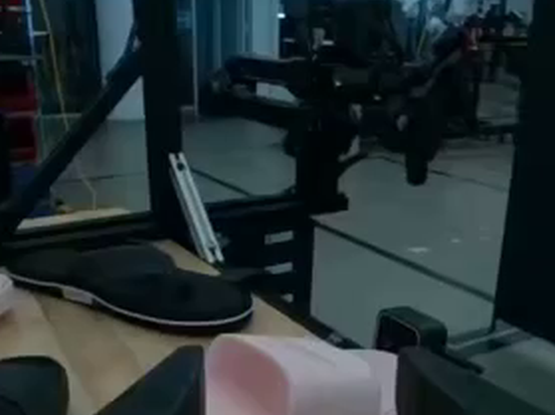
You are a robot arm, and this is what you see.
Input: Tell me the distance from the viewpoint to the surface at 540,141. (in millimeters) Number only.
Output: 2265
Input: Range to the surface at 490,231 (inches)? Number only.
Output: 150.6
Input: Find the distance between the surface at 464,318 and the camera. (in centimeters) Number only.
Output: 260.1
